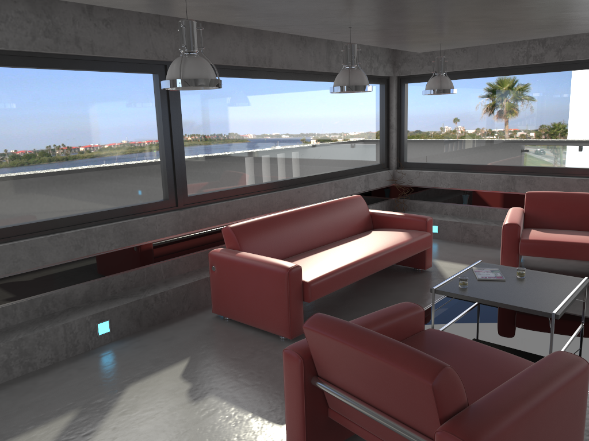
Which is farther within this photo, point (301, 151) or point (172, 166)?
point (301, 151)

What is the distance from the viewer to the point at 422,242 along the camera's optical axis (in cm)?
574

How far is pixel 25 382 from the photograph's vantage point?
150 inches

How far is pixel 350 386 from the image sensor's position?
2494mm

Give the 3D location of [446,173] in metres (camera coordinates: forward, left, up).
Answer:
(7.80, -2.33, 0.72)

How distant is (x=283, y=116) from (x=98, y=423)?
170 inches

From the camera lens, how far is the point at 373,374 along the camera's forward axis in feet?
7.47

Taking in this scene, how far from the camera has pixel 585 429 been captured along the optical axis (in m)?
3.02

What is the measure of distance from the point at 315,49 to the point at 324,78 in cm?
47

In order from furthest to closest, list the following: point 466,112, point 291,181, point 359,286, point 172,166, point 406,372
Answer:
point 466,112, point 291,181, point 359,286, point 172,166, point 406,372

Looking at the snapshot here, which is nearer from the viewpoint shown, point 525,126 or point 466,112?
point 525,126

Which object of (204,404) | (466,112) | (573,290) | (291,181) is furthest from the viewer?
(466,112)

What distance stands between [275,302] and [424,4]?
8.47ft

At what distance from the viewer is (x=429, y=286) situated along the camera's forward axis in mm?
5605

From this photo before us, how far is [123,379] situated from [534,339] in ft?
10.8

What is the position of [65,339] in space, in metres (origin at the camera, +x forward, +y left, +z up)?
(4.15, 1.86, -0.97)

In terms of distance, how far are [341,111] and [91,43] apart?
12.8 feet

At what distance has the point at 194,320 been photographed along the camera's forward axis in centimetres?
487

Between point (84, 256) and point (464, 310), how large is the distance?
356 cm

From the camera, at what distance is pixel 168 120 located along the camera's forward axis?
5152 mm

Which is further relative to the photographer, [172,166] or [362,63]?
[362,63]

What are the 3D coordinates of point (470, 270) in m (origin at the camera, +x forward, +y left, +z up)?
(4.74, -1.63, -0.46)

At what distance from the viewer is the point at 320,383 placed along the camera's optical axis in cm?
264
